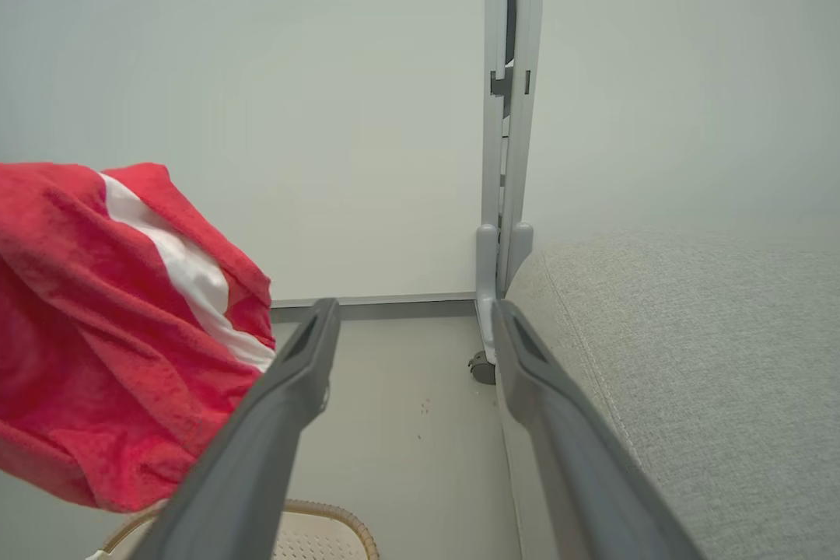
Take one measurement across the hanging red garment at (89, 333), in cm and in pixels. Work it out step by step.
Actual size ≈ 16.7 cm
Endpoints: (89, 168), (89, 506)
Apparent size = 506 − 168 = 338 px
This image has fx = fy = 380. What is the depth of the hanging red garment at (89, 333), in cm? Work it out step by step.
Distance from the camera = focal length × actual size / apparent size = 380 × 16.7 / 338 = 18.8 cm
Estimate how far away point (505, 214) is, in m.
0.735
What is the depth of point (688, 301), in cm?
31.0
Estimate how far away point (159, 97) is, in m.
0.650
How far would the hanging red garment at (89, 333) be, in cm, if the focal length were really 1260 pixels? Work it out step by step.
Distance from the camera = focal length × actual size / apparent size = 1260 × 16.7 / 338 = 62.3 cm
